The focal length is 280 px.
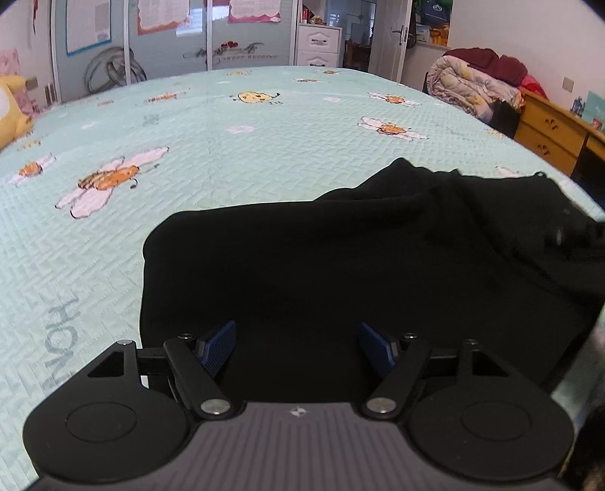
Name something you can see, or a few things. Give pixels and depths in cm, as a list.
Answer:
- mint-green bedspread (189, 125): 46.6 cm

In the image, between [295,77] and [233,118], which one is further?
[295,77]

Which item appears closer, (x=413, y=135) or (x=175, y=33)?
(x=413, y=135)

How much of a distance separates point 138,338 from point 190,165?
24.7cm

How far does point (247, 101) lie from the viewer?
60.4cm

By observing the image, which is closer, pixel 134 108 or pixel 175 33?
pixel 134 108

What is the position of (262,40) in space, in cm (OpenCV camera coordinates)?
(-26.7, -170.9, 174.2)

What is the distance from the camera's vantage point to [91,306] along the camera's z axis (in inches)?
6.88

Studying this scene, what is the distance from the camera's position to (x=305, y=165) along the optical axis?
1.134ft

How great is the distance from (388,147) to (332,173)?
16.6 centimetres

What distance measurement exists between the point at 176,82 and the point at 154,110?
0.419 meters

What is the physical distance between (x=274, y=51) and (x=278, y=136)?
2038mm

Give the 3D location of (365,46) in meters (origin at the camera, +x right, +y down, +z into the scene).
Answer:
(0.769, -2.367, 2.468)

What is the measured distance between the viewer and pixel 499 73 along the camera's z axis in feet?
3.369

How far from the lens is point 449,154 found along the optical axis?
0.445m

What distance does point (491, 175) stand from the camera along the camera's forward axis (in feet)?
1.315

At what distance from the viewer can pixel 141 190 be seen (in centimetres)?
29.4

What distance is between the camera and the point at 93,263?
0.677ft
